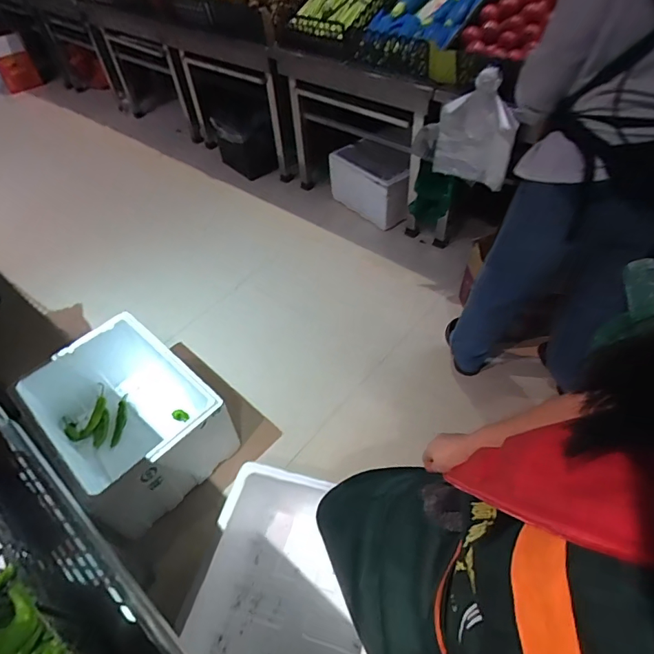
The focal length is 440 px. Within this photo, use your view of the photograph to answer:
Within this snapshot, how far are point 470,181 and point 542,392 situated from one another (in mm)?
849

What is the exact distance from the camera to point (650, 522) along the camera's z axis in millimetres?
212

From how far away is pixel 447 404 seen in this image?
5.217 feet

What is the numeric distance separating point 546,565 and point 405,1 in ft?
7.400

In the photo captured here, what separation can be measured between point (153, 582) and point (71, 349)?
0.771 m

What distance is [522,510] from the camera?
297mm

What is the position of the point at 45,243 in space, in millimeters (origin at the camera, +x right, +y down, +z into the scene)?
(-1440, -427, 2247)

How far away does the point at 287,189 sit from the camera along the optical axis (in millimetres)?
2567

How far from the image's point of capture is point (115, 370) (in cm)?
161.9

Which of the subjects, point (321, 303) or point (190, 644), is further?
point (321, 303)

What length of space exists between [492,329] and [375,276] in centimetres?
60.2

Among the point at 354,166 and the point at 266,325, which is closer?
the point at 266,325

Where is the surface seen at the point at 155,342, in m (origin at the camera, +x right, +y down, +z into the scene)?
(-0.567, 0.051, 1.452)

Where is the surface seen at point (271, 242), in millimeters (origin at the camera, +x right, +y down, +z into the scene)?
(-260, -395, 2062)

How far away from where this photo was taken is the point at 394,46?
1.688 m

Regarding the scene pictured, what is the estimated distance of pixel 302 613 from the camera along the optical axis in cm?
117.6

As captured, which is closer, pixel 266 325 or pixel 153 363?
pixel 153 363

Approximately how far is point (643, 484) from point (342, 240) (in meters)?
1.985

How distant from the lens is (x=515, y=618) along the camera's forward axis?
0.258 m

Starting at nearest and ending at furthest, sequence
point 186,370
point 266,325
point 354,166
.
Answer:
point 186,370 < point 266,325 < point 354,166

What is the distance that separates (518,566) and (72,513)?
68.2 cm

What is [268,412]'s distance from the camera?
1.590 m

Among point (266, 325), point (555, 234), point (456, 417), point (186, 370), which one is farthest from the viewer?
point (266, 325)
